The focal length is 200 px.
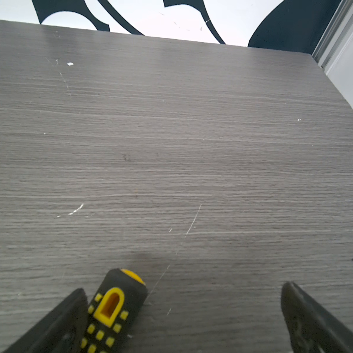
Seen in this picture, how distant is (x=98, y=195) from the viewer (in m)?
0.165

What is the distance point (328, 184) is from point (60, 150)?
0.855ft

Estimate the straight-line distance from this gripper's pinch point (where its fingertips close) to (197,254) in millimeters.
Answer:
51

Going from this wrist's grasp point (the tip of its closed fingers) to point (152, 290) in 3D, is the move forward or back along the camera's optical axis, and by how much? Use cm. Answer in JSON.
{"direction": "forward", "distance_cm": 3.7}

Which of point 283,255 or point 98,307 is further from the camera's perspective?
point 283,255

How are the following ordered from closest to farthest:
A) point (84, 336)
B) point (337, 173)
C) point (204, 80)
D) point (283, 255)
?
point (84, 336)
point (283, 255)
point (337, 173)
point (204, 80)

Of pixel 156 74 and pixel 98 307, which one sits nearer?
pixel 98 307

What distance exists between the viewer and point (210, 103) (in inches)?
9.73

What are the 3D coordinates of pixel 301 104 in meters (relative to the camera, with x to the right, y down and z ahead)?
(0.175, -0.094, 0.264)

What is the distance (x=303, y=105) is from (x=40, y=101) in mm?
329

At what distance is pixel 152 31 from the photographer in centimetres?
36.2

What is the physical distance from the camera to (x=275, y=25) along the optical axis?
13.64 inches

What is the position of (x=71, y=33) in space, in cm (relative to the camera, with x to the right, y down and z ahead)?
(-17.0, -22.0, 33.5)

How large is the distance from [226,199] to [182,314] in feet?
0.285

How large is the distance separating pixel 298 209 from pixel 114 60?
296 mm

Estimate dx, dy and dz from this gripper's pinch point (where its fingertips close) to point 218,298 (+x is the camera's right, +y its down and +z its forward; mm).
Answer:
(22, 26, 36)

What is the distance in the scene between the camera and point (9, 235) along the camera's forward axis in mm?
146

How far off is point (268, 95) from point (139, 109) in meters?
0.179

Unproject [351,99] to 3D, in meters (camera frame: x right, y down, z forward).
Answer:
(0.312, -0.127, 0.329)

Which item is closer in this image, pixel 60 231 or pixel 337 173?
pixel 60 231

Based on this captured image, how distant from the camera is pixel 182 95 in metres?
0.253

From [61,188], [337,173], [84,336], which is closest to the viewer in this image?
[84,336]

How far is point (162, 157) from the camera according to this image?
19.3 centimetres

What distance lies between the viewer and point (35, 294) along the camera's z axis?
0.128 m

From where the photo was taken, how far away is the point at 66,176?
17.5 cm

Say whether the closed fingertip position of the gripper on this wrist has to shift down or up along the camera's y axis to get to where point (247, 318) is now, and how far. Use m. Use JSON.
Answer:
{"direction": "down", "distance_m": 0.036}

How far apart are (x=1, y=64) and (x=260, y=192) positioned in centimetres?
34.5
